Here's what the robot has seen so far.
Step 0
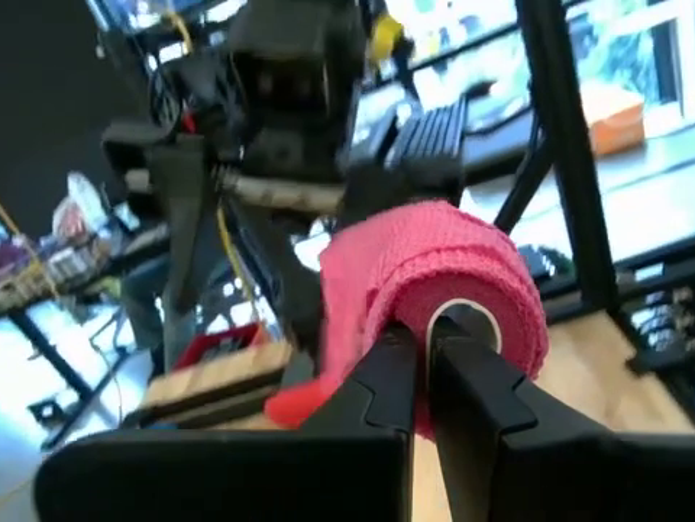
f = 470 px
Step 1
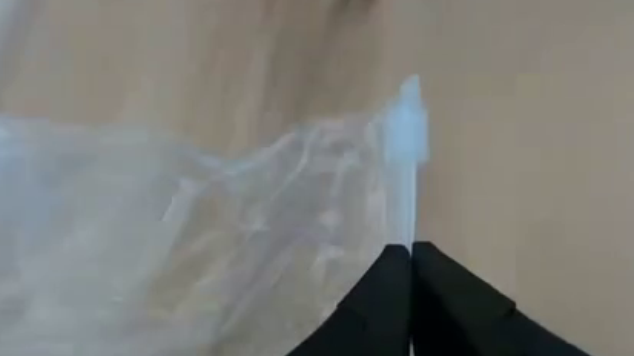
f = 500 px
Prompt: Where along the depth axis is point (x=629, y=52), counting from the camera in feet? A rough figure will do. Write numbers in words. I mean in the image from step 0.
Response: nine feet

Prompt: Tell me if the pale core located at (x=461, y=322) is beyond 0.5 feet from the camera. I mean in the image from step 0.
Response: no

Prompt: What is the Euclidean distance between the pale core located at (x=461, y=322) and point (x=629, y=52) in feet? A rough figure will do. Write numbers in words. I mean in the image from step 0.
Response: eleven feet

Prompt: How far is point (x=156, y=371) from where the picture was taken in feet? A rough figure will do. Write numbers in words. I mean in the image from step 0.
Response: ten feet

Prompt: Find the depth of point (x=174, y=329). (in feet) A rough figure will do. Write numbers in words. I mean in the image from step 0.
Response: eight feet

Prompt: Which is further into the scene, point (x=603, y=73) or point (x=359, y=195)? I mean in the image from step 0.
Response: point (x=603, y=73)

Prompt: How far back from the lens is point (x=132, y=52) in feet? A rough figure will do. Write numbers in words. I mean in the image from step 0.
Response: three feet

